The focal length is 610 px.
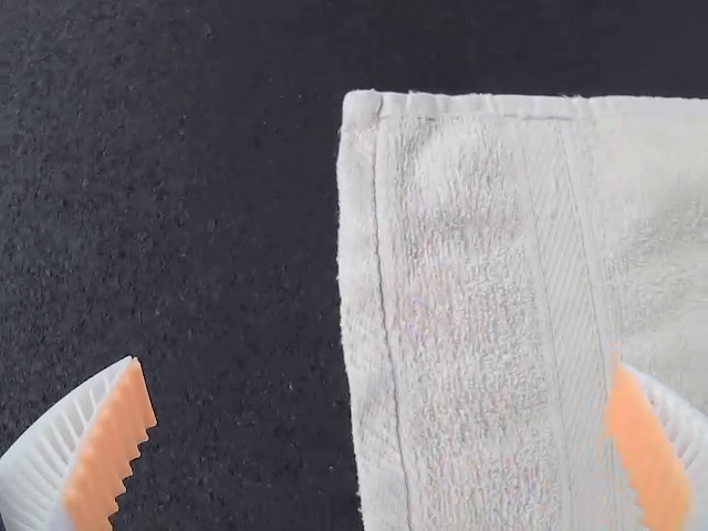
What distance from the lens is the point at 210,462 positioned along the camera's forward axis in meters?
0.18

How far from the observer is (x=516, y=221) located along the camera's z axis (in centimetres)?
20.7

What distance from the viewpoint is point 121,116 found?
0.705 ft

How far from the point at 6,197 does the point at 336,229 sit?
142 millimetres

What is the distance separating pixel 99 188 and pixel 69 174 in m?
0.02

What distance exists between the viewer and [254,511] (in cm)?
17.9

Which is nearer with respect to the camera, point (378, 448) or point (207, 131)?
point (378, 448)

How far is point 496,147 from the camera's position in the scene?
213 mm

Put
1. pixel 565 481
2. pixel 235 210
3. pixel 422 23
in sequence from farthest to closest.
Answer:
pixel 422 23 → pixel 235 210 → pixel 565 481

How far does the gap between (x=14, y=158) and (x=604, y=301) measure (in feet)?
0.79

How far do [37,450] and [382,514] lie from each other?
0.12 metres

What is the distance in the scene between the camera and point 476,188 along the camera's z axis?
20.7cm

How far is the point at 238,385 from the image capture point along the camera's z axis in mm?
190

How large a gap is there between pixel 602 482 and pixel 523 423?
0.120 ft

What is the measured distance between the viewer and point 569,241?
8.13 inches

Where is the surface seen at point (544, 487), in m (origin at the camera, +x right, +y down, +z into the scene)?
(0.053, 0.069, 0.183)

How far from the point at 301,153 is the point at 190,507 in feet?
0.42

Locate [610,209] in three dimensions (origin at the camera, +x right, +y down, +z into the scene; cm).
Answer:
(8.4, -2.5, 21.0)

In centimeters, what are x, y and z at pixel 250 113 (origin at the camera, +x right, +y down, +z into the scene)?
(-4.9, -6.1, 21.6)

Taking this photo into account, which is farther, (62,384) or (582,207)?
(582,207)

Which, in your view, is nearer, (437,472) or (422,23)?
(437,472)

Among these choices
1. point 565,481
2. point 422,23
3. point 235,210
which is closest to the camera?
point 565,481

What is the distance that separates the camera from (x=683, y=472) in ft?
0.29
